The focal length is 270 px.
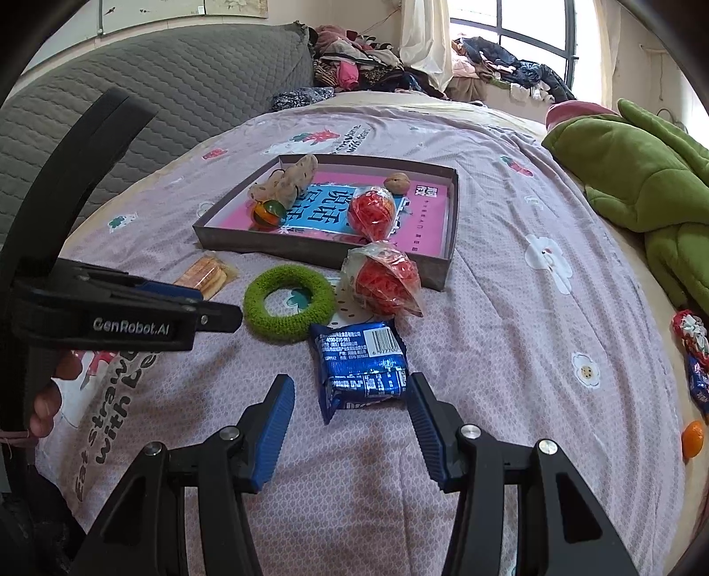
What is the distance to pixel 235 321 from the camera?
0.539 feet

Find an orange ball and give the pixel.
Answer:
(692, 438)

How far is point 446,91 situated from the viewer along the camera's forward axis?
1.706m

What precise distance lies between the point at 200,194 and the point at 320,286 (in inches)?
13.94

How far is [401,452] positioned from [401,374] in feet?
0.160

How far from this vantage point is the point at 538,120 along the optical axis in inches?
65.08

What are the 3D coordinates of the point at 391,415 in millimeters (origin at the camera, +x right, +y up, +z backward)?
(25, -67, -163)

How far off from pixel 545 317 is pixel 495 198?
0.231 metres

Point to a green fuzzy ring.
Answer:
(288, 304)

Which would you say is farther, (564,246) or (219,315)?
(564,246)

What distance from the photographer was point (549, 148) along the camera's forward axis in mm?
486

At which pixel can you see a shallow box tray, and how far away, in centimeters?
[309,254], 26.1 centimeters

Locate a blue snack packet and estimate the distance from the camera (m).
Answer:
(361, 365), 0.164 m

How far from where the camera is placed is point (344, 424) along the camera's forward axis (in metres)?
0.158

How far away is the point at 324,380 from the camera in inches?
6.50

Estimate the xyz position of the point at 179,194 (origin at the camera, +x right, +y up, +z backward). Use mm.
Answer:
(-332, 222, -412)

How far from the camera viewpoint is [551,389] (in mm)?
153

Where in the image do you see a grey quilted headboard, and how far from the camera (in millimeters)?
(177, 115), 611 millimeters

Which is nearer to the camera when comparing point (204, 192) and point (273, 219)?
point (273, 219)

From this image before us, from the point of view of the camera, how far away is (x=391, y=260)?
18.3cm

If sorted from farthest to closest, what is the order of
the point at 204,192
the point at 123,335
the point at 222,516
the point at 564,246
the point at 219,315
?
the point at 204,192
the point at 564,246
the point at 219,315
the point at 123,335
the point at 222,516

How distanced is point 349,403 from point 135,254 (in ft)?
1.196
